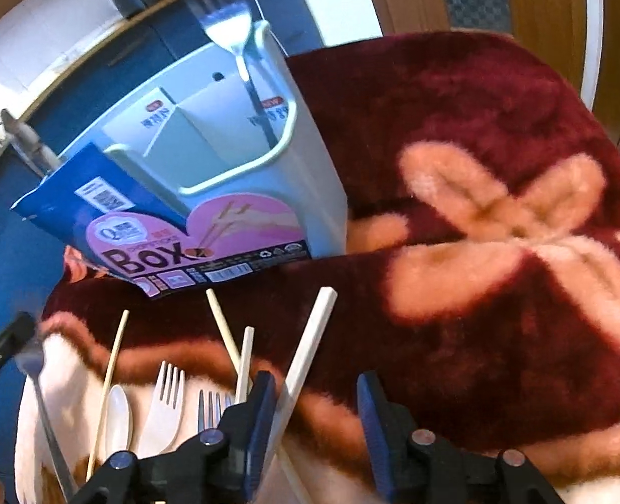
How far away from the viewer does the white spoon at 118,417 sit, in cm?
14
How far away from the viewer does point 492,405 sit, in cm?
9
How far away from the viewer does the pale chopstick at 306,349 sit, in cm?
13
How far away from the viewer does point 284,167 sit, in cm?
12
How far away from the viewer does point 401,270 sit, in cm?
14
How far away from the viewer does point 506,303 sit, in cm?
11
